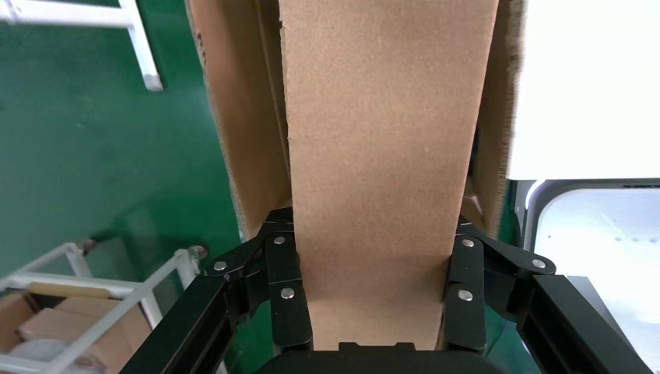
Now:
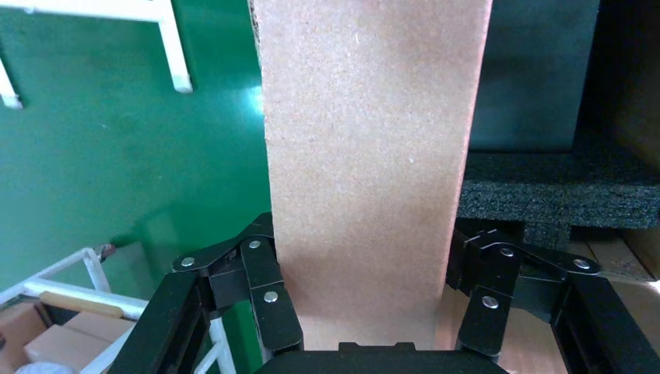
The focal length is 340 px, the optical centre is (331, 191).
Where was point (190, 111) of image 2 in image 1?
[161, 108]
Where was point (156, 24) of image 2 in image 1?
[124, 30]
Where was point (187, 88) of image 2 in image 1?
[158, 87]
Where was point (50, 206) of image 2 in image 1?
[27, 207]
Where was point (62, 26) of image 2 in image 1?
[32, 32]
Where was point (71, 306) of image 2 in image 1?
[59, 293]
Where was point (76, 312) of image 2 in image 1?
[64, 297]
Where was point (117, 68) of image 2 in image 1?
[90, 70]
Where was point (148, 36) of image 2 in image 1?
[115, 41]
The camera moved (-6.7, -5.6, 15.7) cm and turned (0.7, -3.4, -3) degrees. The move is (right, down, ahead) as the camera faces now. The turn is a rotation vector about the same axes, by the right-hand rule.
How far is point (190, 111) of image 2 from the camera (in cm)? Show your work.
Same point in image 1: (161, 108)
Lens distortion: small
Corrected for the turn = (161, 108) rotated by (-0.7, 3.4, 3) degrees = (190, 107)
Shift in y = 107 − 111 = -4 px, too small to triangulate
Depth ≈ 127.3 cm
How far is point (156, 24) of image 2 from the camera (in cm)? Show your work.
Same point in image 1: (124, 30)
Lens distortion: small
Corrected for the turn = (124, 30) rotated by (-0.7, 3.4, 3) degrees = (160, 30)
Shift in y = 30 − 24 = 6 px, too small to triangulate
Depth ≈ 116.2 cm
